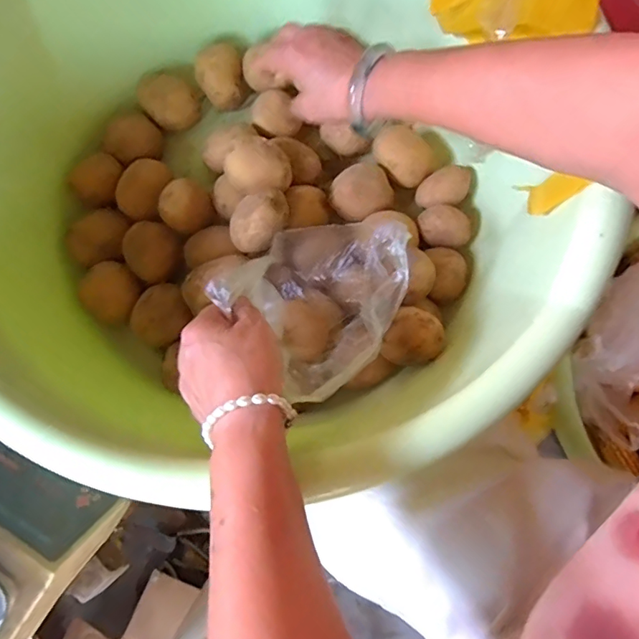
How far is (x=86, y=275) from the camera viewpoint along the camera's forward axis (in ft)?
1.656

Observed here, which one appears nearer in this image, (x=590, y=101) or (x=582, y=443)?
(x=590, y=101)

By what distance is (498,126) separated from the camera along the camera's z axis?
32.6 cm

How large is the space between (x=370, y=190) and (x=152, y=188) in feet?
0.771

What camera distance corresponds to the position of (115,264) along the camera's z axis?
0.519m

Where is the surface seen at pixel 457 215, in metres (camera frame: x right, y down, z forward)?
(0.147, -0.111, 0.520)

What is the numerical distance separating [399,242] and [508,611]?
0.940 ft

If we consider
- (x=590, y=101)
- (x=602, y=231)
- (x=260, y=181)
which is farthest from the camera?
(x=260, y=181)

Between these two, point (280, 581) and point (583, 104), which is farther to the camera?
point (583, 104)

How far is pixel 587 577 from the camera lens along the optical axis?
0.672ft

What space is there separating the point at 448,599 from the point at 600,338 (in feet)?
1.510

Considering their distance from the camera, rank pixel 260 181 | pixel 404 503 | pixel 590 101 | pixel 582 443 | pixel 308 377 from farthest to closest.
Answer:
pixel 582 443 → pixel 260 181 → pixel 308 377 → pixel 404 503 → pixel 590 101

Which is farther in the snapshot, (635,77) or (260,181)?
(260,181)

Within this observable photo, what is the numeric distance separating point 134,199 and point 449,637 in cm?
50.1

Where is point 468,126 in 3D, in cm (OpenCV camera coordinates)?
(10.4, -13.5, 34.2)

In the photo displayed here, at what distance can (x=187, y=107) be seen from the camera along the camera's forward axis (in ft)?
1.864

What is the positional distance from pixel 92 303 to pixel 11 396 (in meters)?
0.202

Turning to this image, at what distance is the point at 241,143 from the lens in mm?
502

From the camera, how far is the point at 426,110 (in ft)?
1.161

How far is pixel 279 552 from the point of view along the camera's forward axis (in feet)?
0.801

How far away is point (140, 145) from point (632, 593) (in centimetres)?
58.0

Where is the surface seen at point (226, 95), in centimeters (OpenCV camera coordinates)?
(-10.8, -26.2, 58.1)

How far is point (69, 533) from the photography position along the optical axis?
17.07 inches
